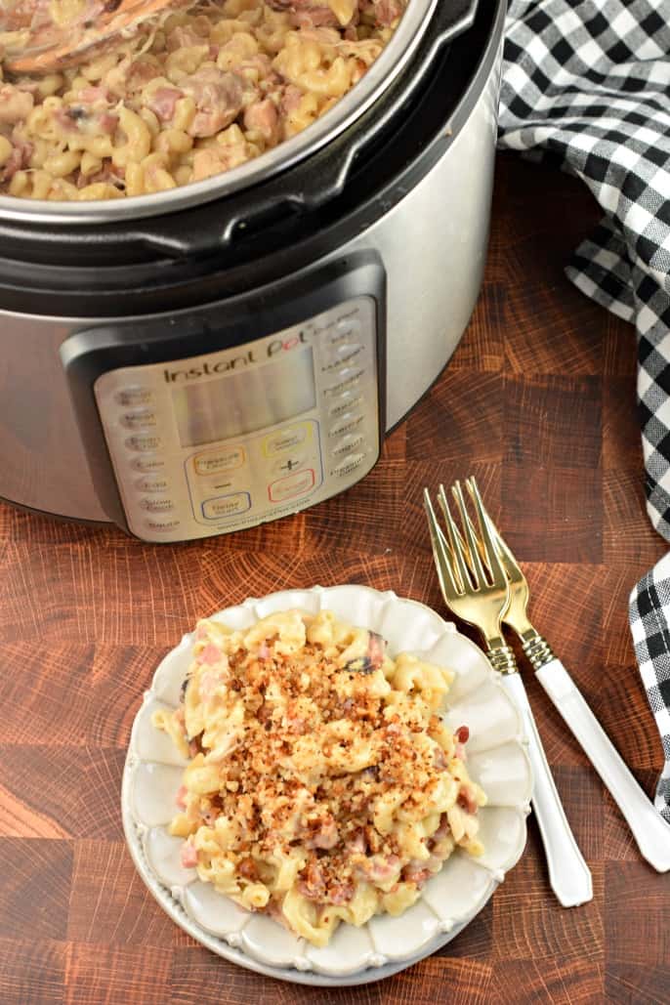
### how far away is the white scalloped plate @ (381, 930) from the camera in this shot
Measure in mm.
775mm

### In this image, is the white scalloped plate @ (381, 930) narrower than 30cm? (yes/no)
Yes

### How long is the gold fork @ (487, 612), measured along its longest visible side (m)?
0.198m

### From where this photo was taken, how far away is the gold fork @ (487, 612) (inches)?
33.8in

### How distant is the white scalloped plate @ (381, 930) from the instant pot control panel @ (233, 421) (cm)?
21.6cm

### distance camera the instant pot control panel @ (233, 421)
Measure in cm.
76.7cm

